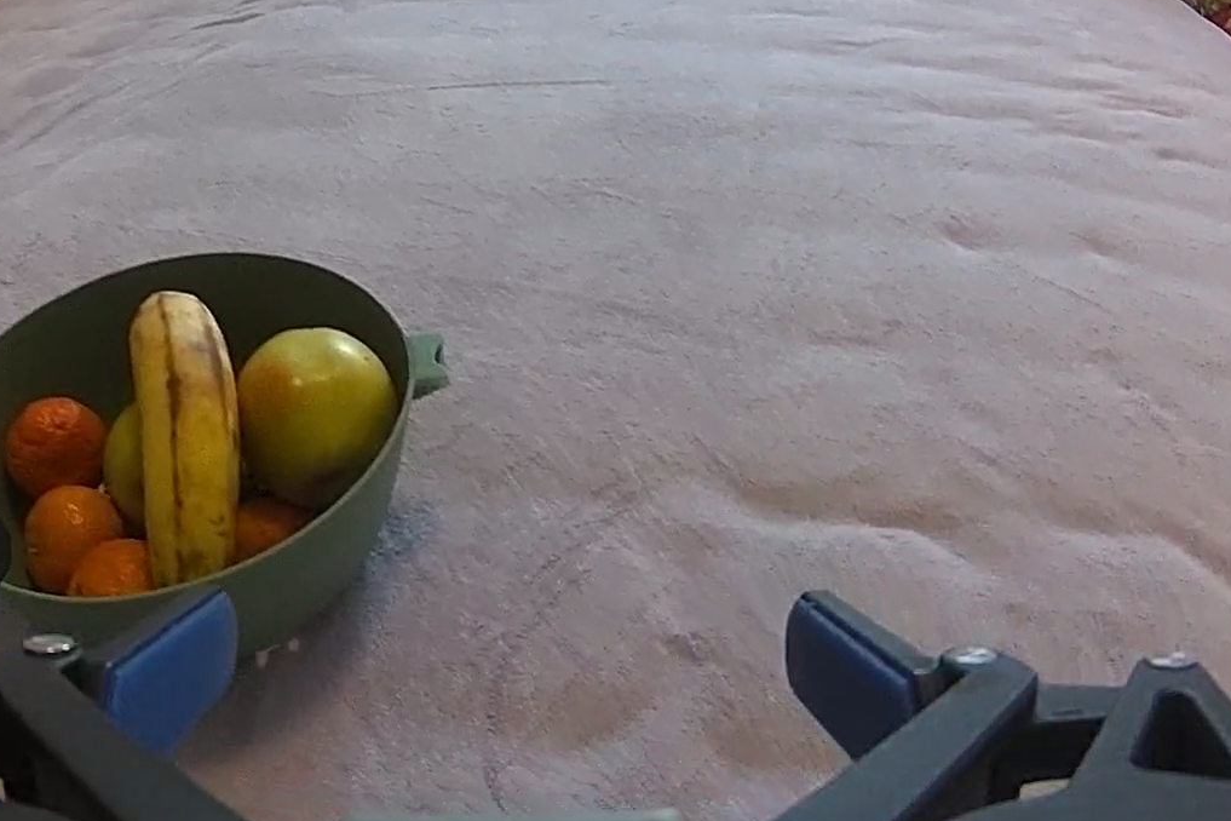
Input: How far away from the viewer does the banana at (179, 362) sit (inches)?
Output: Maybe 12.1 inches.
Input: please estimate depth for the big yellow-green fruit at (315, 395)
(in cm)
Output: Depth: 31.9 centimeters.
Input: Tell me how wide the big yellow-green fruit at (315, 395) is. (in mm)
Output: Somewhere near 60 millimeters.
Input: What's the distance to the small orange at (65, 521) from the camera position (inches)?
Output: The small orange at (65, 521) sits about 12.9 inches away.
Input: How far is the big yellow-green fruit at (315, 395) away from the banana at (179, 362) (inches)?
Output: Best guess: 2.0 inches.
